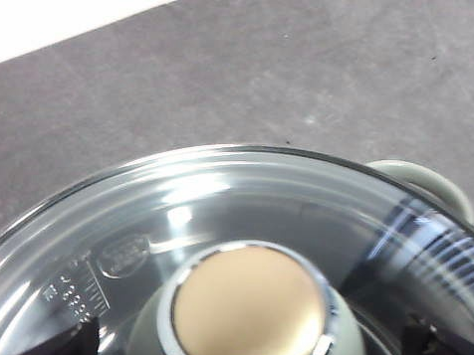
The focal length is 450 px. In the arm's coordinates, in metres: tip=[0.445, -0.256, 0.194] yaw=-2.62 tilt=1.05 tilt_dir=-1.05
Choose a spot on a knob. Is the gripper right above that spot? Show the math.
Knob: at (248, 318)
Going straight down, the gripper lands at: (252, 330)
Error right in the picture ≈ -0.001 m
Error up in the picture ≈ -0.005 m, after correcting for the viewing angle (in raw pixels, the point is above the landing spot)
Picture right, in the arm's axes = (cos(yaw), sin(yaw)) = (cos(-2.62), sin(-2.62)) = (-0.867, -0.498)
Picture up, in the arm's axes = (-sin(yaw), cos(yaw)) = (0.498, -0.867)
Move = error right * picture right + error up * picture up = -0.001 * (-0.867, -0.498) + (-0.005) * (0.498, -0.867) = (-0.002, 0.005) m
Target = tip + move = (0.445, -0.256) + (-0.002, 0.005) = (0.443, -0.251) m
Length of the move = sqrt((-0.002)^2 + 0.005^2) = 0.005 m
Lined up (within 0.02 m)? 0.005 < 0.02, so yes
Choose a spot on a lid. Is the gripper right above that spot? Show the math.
Lid: at (226, 204)
Going straight down, the gripper lands at: (252, 330)
Error right in the picture ≈ -0.014 m
Error up in the picture ≈ 0.099 m
Picture right, in the arm's axes = (cos(yaw), sin(yaw)) = (cos(-2.62), sin(-2.62)) = (-0.867, -0.498)
Picture up, in the arm's axes = (-sin(yaw), cos(yaw)) = (0.498, -0.867)
Move = error right * picture right + error up * picture up = -0.014 * (-0.867, -0.498) + 0.099 * (0.498, -0.867) = (0.061, -0.079) m
Target = tip + move = (0.445, -0.256) + (0.061, -0.079) = (0.506, -0.335) m
Length of the move = sqrt(0.061^2 + (-0.079)^2) = 0.100 m
Lined up (within 0.02 m)? 0.100 >= 0.02, so no
